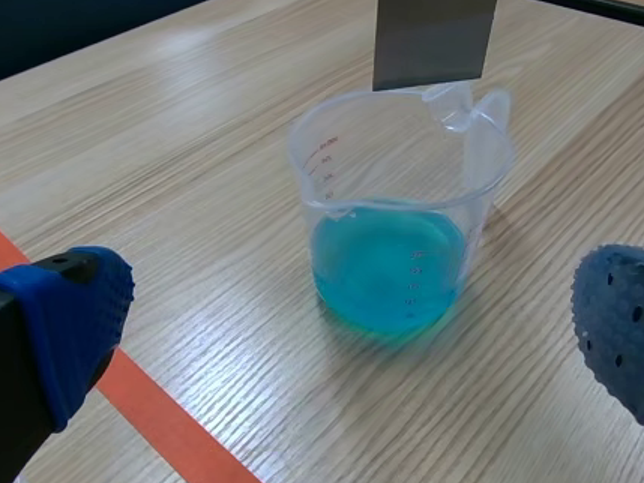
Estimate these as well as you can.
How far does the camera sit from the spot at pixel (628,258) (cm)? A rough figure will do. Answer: Somewhere near 10 cm.
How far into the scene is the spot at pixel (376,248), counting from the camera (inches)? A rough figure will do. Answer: About 9 in from the camera.
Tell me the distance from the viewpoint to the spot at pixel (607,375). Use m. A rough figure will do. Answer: Around 0.10 m.
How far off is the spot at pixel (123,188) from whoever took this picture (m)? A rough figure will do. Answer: It's roughly 0.37 m from the lens.
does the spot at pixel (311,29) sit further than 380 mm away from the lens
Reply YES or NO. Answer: YES
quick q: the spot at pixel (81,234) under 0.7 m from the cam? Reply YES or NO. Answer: YES
